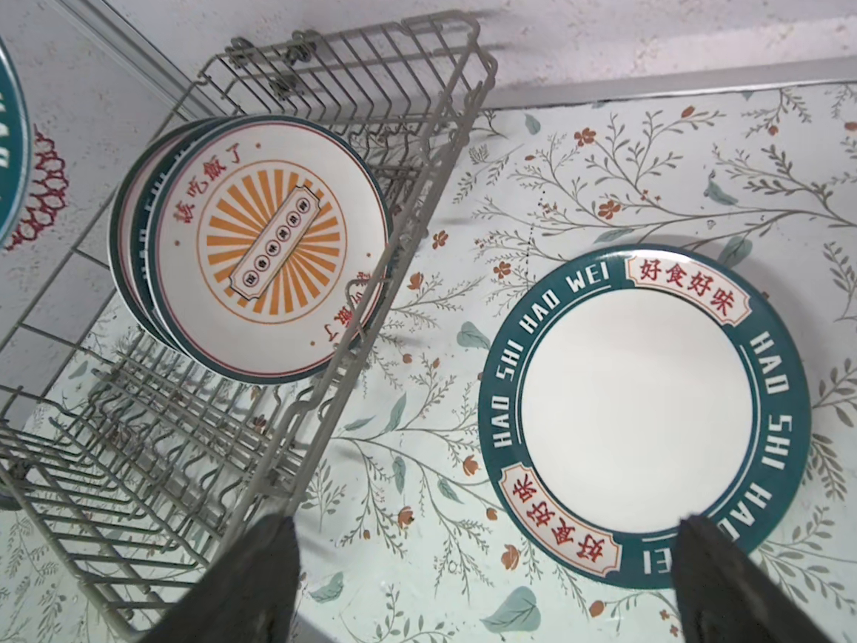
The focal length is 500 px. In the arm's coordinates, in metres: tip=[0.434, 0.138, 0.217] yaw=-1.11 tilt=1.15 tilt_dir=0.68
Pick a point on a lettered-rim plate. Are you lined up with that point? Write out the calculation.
Lettered-rim plate: at (617, 558)
Spot straight below the gripper: (665, 607)
Gap right in the image ≈ -0.017 m
Gap up in the image ≈ 0.020 m
Image right, in the arm's axes = (cos(yaw), sin(yaw)) = (cos(-1.11), sin(-1.11)) = (0.445, -0.896)
Image up, in the arm's axes = (-sin(yaw), cos(yaw)) = (0.896, 0.445)
Move = gap right * image right + gap up * image up = -0.017 * (0.445, -0.896) + 0.020 * (0.896, 0.445) = (0.010, 0.024) m
Target = tip + move = (0.434, 0.138) + (0.010, 0.024) = (0.444, 0.162) m
Length of the move = sqrt(0.010^2 + 0.024^2) = 0.026 m
Lined up (within 0.02 m)? 0.026 >= 0.02, so no
